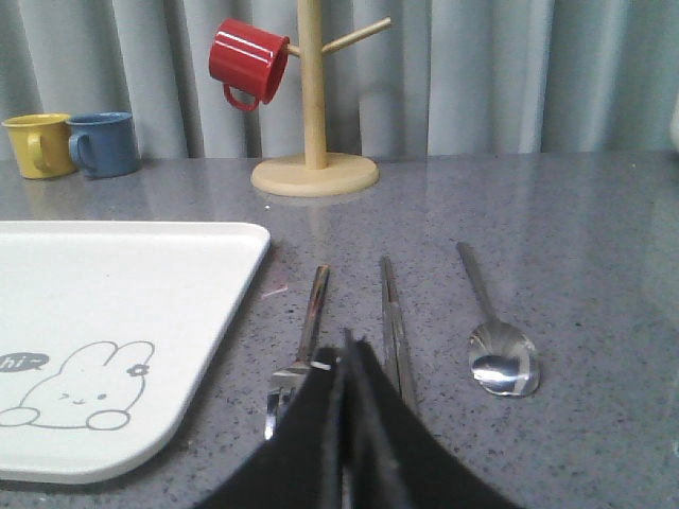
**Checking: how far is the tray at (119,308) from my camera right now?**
Approx. 34.8 centimetres

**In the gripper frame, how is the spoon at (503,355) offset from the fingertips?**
Right: 8.7 centimetres / down: 8.7 centimetres / forward: 14.8 centimetres

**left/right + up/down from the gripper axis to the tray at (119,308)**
Left: 14.8 centimetres / down: 9.2 centimetres

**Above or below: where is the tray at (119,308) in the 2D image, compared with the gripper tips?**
Above

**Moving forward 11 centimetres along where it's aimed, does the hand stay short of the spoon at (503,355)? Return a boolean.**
True

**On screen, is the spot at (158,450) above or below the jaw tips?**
Below

